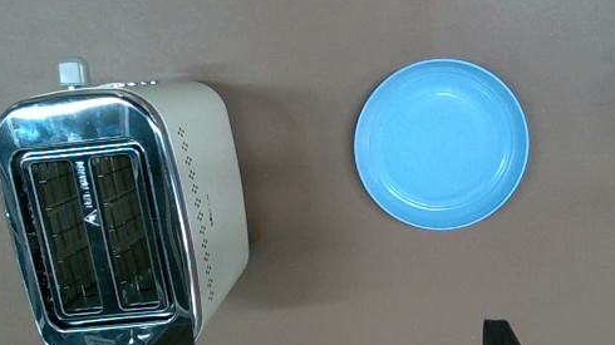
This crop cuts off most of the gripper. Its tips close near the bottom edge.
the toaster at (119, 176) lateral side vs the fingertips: left
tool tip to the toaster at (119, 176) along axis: 26.5 centimetres
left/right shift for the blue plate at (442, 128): right by 9.1 centimetres
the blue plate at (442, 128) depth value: 56.9 centimetres
